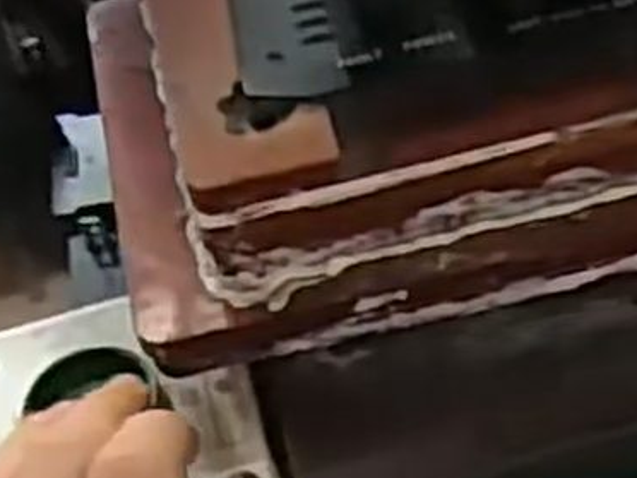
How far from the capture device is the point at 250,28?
29.0cm

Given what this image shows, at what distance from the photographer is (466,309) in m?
0.30

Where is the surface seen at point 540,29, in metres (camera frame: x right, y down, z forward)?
(0.047, -0.045, 0.282)

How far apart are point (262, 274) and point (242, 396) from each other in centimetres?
3.6

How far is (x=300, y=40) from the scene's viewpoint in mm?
286

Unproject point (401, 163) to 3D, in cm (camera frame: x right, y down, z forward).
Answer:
(1.7, -1.5, 27.3)

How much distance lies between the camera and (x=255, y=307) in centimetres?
29.2

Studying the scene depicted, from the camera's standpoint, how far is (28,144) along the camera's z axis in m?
0.39

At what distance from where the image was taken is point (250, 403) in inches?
12.22

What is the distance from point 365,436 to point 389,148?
6.5 centimetres

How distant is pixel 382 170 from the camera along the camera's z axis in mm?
273

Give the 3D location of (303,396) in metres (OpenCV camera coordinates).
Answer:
(-0.003, 0.035, 0.300)

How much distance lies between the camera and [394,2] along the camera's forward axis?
27.9cm

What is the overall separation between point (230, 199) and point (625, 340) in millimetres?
93

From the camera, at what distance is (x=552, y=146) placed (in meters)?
0.28

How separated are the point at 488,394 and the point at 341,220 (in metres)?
0.05
